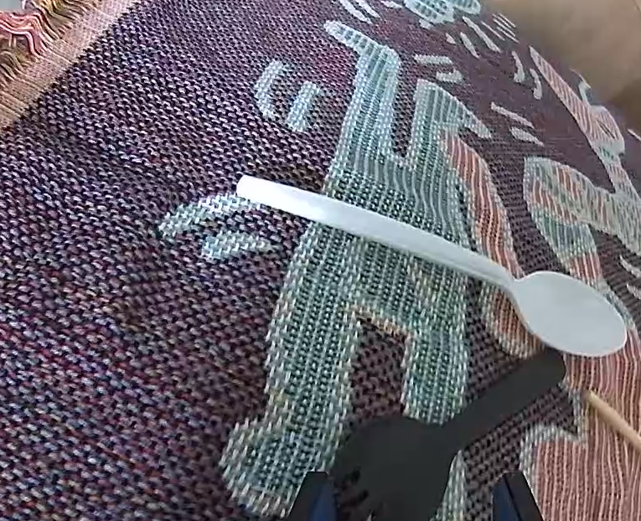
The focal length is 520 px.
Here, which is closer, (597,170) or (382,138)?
(382,138)

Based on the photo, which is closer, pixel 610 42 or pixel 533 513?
pixel 533 513

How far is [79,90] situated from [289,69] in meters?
0.086

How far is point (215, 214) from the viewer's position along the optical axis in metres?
0.150

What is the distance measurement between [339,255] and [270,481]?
7.4cm

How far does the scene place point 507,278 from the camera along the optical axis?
0.550 feet

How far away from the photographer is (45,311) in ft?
0.376

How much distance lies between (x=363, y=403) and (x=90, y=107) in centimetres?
12.7

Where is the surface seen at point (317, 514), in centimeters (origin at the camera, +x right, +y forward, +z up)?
(-0.2, 9.5, -5.0)

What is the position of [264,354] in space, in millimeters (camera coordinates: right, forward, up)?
(-15, 132, -24)

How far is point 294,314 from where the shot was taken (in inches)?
5.64

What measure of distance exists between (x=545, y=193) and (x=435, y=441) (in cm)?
15.5

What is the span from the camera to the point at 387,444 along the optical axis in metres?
0.132

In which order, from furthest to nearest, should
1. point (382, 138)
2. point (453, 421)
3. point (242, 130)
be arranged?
point (382, 138), point (242, 130), point (453, 421)

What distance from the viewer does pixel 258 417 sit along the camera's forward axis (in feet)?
0.404

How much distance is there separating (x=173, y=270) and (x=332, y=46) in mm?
143

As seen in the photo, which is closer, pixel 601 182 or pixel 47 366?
pixel 47 366

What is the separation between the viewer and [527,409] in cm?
16.0

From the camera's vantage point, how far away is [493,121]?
0.842ft

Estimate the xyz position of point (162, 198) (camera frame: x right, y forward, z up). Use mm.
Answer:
(-46, 145, 19)

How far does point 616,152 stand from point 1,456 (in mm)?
385

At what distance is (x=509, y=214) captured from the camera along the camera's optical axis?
0.702 ft

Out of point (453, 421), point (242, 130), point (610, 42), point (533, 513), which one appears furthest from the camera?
point (610, 42)
